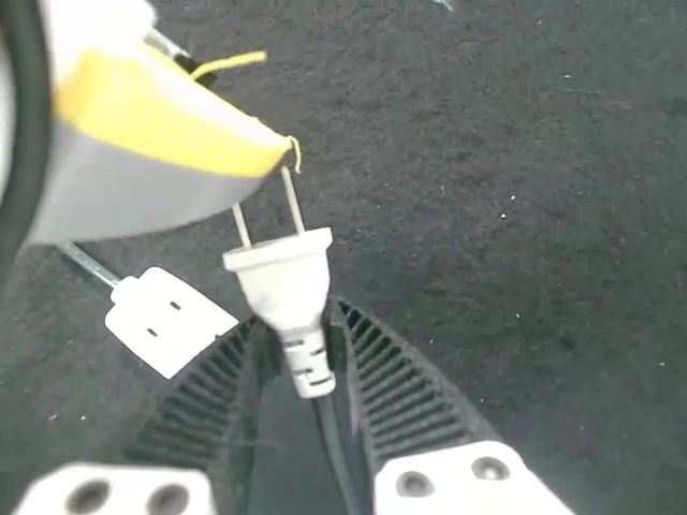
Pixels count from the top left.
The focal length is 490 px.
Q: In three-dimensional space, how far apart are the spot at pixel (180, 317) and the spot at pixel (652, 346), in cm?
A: 18.4 centimeters or so.
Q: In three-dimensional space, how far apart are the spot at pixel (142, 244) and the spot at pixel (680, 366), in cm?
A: 22.1 centimeters or so.
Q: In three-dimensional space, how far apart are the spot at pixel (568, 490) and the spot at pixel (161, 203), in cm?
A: 17.1 centimeters or so.
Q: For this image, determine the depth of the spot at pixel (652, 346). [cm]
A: Roughly 19.2 centimeters.
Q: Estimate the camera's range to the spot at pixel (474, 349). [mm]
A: Close to 191 millimeters.
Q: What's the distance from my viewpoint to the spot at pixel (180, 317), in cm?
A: Around 18.6 centimeters.
